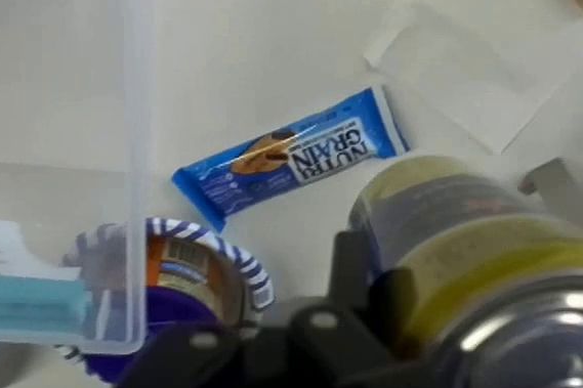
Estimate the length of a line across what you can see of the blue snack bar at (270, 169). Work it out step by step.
Actual size: about 13.9 cm
Edge pixels: (191, 203), (394, 117)
Size in pixels = sqrt((394 - 191)^2 + (203 - 117)^2) = 220 px
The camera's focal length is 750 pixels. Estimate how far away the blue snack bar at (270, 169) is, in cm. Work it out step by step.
Depth = focal length * actual size / size in pixels = 750 * 13.9 / 220 = 47.4 cm
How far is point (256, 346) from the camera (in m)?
0.12
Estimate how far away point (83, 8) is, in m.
0.41
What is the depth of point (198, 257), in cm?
47.5
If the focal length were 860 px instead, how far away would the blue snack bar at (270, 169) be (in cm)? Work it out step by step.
Depth = focal length * actual size / size in pixels = 860 * 13.9 / 220 = 54.3 cm
